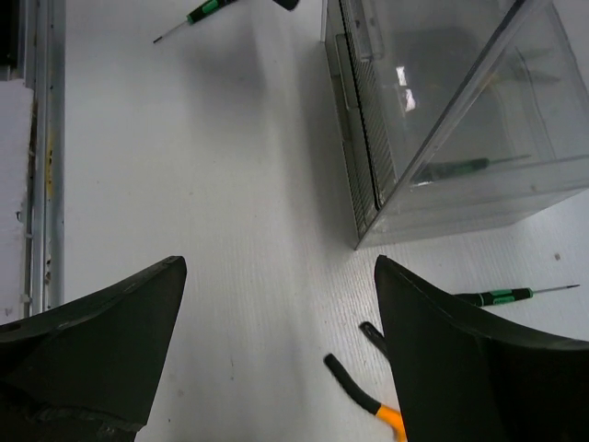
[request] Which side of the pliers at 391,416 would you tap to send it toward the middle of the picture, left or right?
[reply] right
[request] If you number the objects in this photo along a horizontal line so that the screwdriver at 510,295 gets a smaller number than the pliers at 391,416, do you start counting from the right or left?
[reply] right
